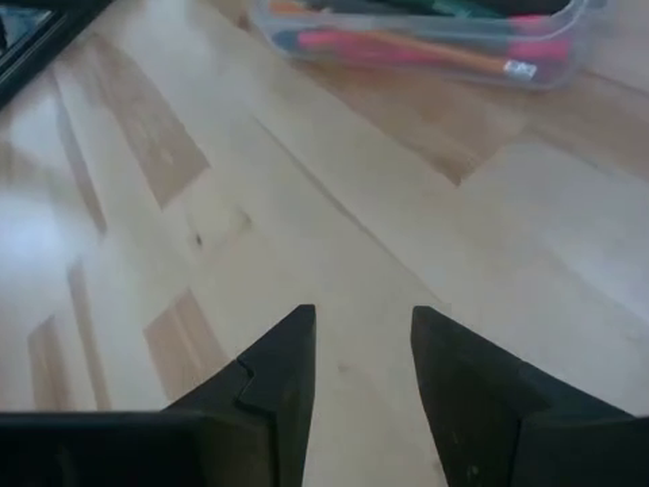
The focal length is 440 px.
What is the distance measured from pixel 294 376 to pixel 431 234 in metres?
0.14

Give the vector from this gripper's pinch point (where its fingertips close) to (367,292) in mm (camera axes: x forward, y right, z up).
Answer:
(91, 9, -3)

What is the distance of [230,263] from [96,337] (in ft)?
0.34

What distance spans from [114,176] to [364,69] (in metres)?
0.21

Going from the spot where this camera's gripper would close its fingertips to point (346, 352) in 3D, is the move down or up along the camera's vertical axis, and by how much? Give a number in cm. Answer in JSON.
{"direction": "down", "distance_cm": 2.8}

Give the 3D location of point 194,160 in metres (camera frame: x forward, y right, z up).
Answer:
(0.309, -0.092, 0.058)

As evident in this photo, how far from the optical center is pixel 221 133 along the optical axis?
1.015 ft

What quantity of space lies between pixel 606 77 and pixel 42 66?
620 millimetres

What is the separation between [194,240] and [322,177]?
90 mm

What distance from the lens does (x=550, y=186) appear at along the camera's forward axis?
18.3cm

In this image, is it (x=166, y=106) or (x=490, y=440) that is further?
(x=166, y=106)

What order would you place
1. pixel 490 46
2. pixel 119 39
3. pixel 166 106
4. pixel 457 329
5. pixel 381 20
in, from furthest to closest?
pixel 119 39 > pixel 166 106 > pixel 381 20 > pixel 490 46 > pixel 457 329

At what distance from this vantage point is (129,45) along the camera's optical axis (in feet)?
1.51

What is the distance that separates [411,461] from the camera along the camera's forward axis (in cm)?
15.9

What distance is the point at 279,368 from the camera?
71 millimetres

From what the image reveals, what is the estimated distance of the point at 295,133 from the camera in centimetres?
27.3

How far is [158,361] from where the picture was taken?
23.8cm

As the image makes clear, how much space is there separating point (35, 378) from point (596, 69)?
360 millimetres

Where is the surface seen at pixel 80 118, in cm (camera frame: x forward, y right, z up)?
(43.1, -24.1, 12.3)

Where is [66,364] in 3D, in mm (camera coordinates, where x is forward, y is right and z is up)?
(271, -160, -75)

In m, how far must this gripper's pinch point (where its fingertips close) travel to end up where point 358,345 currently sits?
0.08

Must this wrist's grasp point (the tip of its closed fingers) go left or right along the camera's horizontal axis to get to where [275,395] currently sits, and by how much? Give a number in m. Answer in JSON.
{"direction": "left", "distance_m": 0.018}

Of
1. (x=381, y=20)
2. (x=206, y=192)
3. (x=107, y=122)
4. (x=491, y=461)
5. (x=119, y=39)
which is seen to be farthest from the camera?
(x=119, y=39)

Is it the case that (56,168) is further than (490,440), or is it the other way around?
(56,168)

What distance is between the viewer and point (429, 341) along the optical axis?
90mm

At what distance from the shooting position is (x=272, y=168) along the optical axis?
0.879 ft
